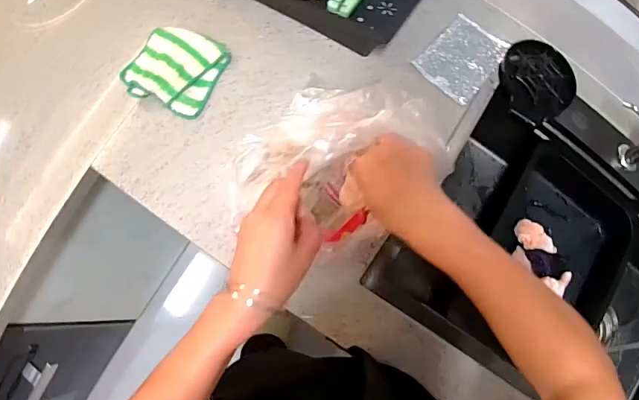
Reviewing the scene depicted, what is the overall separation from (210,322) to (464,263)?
0.223 metres

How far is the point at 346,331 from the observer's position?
1.831 feet

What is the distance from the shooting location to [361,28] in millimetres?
659

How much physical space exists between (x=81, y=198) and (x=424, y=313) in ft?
1.704

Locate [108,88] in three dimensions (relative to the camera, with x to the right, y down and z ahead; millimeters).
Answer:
(-314, -173, 627)

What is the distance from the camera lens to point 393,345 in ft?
1.804

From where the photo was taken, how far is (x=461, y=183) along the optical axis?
0.832 meters

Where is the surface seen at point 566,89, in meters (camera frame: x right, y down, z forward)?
(0.387, -0.178, 0.631)

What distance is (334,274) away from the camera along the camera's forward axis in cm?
58.6

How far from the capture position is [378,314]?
1.860ft

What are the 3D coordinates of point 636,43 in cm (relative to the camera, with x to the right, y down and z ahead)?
(48.9, -25.0, 55.6)

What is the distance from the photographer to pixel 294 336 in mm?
1321

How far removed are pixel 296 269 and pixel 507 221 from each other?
46.8 centimetres

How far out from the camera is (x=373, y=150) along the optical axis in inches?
17.42

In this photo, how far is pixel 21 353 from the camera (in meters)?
0.702
